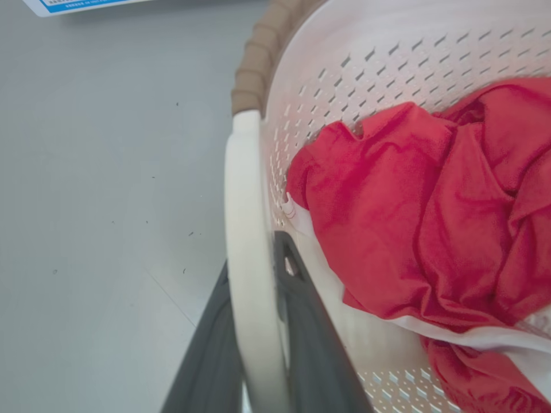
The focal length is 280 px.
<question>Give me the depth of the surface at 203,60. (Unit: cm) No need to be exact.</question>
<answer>About 24 centimeters.</answer>
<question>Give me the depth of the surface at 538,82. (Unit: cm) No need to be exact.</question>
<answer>About 17 centimeters.</answer>
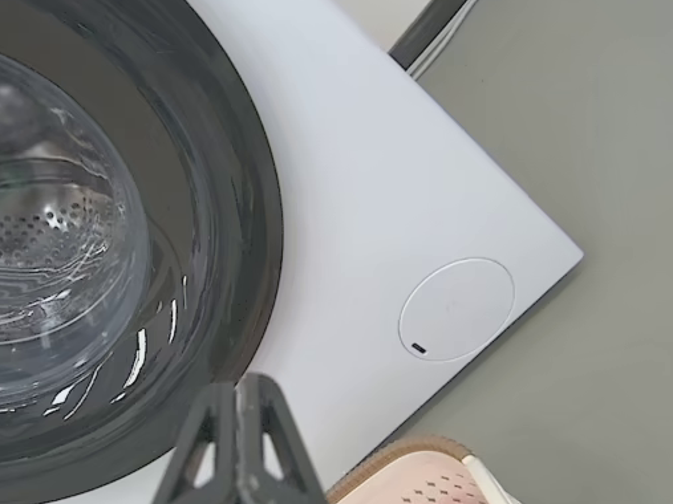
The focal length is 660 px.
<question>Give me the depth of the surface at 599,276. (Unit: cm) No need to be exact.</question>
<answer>About 64 centimeters.</answer>
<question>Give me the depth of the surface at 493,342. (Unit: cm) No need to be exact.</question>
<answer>About 68 centimeters.</answer>
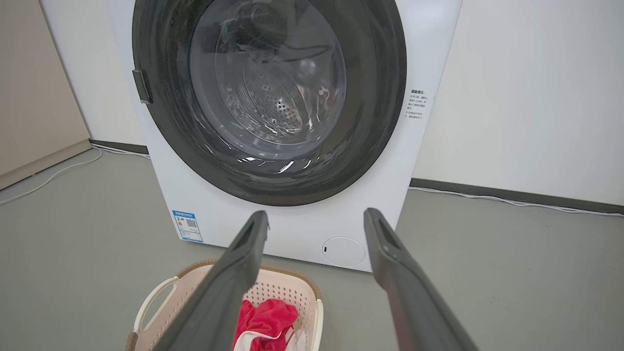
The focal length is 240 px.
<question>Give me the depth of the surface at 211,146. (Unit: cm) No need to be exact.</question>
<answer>About 51 centimeters.</answer>
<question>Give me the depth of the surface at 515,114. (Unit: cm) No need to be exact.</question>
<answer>About 75 centimeters.</answer>
